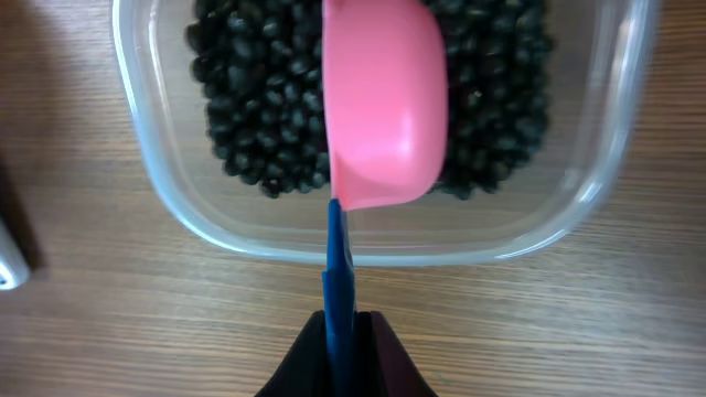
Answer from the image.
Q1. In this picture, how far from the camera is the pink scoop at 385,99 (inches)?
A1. 4.8 in.

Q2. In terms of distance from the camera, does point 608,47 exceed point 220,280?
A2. No.

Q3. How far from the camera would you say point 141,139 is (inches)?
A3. 5.0 in.

